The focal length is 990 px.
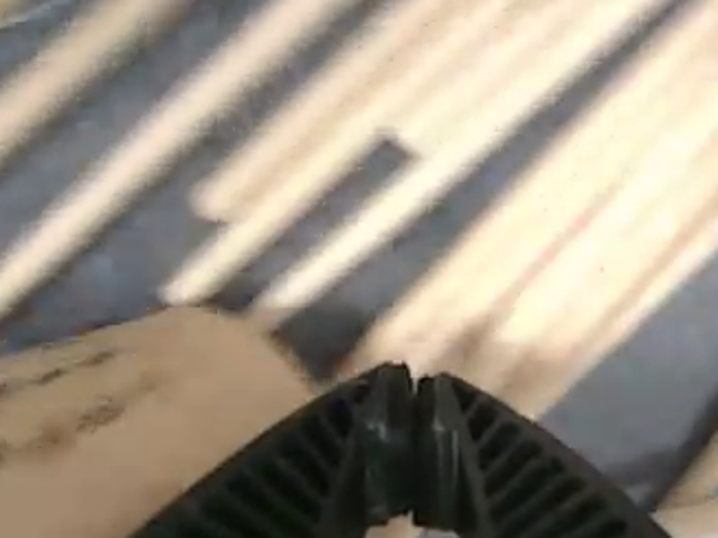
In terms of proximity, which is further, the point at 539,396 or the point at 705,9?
the point at 539,396

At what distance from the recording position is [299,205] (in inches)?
5.35

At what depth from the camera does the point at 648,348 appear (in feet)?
0.472

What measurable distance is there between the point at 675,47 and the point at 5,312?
10.1 centimetres

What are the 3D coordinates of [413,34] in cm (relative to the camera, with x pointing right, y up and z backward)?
(0.7, 3.0, -12.5)

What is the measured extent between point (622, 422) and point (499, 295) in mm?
31

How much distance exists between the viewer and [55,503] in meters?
0.115

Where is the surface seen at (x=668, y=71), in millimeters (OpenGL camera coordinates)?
(40, 26, -125)

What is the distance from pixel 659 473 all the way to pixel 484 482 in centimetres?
5.6

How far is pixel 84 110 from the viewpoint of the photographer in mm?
137

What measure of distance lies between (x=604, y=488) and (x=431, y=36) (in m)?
0.059

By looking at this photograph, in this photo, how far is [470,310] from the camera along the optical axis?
0.457ft

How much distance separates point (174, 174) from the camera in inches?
5.51

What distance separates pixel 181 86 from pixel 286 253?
2.7 centimetres

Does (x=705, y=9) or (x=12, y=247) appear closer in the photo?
(x=705, y=9)

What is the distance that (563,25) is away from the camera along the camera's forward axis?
0.123 meters

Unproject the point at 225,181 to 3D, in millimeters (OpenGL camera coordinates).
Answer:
(-18, 12, -136)

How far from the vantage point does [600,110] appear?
0.128 metres

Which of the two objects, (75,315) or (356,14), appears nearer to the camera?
(356,14)

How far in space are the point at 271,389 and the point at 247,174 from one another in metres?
0.030

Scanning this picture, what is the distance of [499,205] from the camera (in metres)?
0.136
